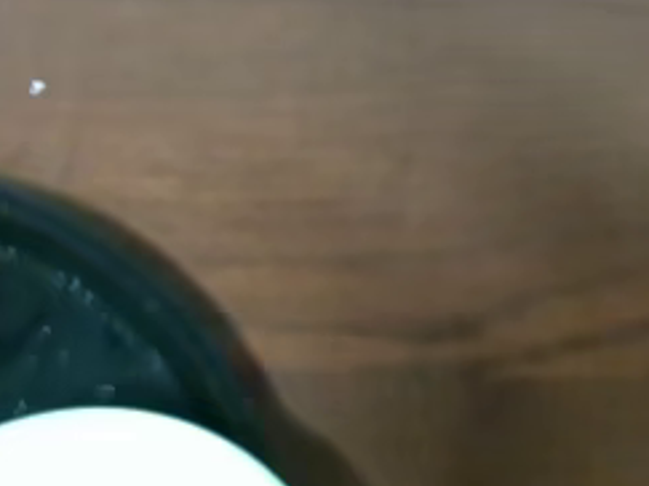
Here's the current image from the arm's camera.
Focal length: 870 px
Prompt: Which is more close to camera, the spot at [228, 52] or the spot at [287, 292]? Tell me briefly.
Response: The spot at [287, 292] is nearer.

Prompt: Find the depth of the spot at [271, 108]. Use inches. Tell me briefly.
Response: Its depth is about 15.3in.

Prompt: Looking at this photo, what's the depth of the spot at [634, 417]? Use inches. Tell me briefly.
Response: Approximately 12.1in.

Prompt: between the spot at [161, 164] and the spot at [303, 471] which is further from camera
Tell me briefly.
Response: That would be the spot at [161, 164].

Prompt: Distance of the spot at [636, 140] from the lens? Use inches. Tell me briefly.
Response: That's 14.8in.

